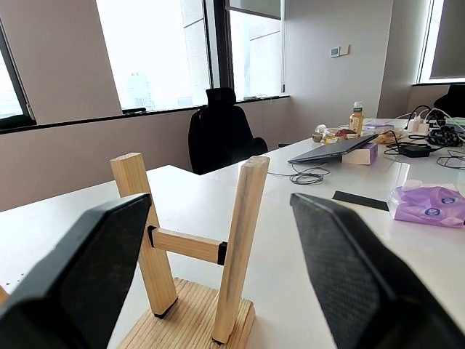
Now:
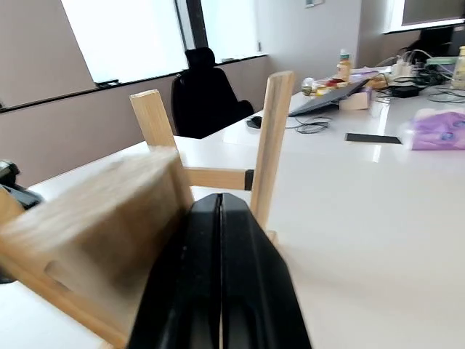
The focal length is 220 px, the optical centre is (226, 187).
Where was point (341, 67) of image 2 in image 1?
[353, 119]
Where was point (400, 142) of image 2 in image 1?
[388, 209]
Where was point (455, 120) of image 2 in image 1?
[443, 196]
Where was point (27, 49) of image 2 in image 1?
[66, 77]
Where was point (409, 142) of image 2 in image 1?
[394, 211]
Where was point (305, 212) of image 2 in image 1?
[260, 276]
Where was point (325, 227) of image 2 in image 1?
[273, 298]
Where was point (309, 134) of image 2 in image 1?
[302, 185]
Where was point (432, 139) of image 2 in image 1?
[416, 212]
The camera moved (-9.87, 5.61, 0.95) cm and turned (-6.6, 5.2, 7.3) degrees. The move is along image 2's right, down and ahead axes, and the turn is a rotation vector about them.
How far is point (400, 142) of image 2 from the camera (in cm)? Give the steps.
Match in image 1: (388, 209)
Lens distortion: small
Without the rotation = (388, 209) rotated by (6.6, -5.2, -7.3) degrees = (359, 165)
Shift in x = 359 - 400 = -41 px
Pixels from centre = 359 - 226 = 133 px
Depth = (focal length · move right - pixels from centre · move ahead) / shift = (220 · (-9.87) - 133 · 0.95) / (-41) = (-2171.4 - 126.35) / (-41) = -2297.75 / (-41) = 56.0 cm
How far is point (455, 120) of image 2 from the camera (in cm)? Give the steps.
Match in image 1: (443, 196)
Lens distortion: small
Without the rotation = (443, 196) rotated by (6.6, -5.2, -7.3) degrees = (406, 146)
Shift in x = 406 - 455 = -49 px
Pixels from centre = 406 - 226 = 180 px
Depth = (focal length · move right - pixels from centre · move ahead) / shift = (220 · (-9.87) - 180 · 0.95) / (-49) = (-2171.4 - 171) / (-49) = -2342.4 / (-49) = 47.8 cm
